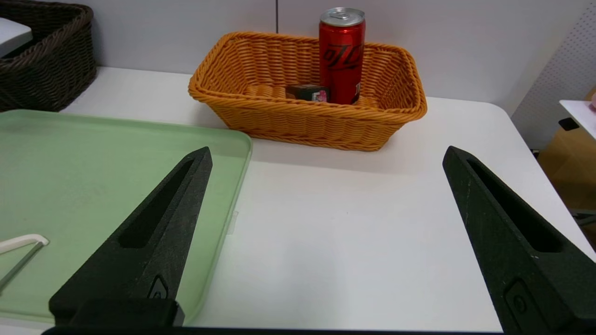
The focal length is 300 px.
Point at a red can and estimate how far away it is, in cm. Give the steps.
Position in the image: (342, 20)
Endpoints: (320, 55), (362, 55)
Apparent size = 362 - 320 = 42 px
True size ~ 5.2 cm
Depth = focal length * true size / apparent size = 300 * 5.2 / 42 = 37.1 cm
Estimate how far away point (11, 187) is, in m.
0.35
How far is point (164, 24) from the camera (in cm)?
49.7
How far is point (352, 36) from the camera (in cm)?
34.9
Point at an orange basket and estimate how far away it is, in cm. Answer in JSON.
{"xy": [257, 62], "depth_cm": 50.2}
